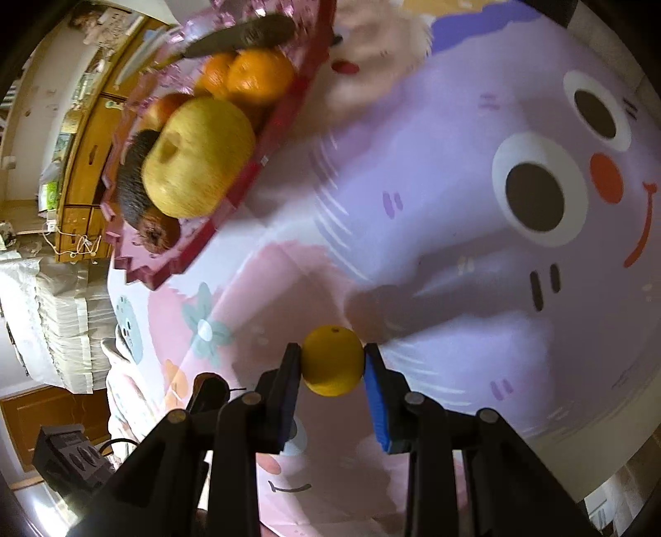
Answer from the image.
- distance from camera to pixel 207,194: 0.112 m
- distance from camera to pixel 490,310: 0.120 m
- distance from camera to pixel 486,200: 0.114 m
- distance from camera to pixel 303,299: 0.166 m
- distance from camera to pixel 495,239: 0.115 m
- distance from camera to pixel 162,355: 0.263 m
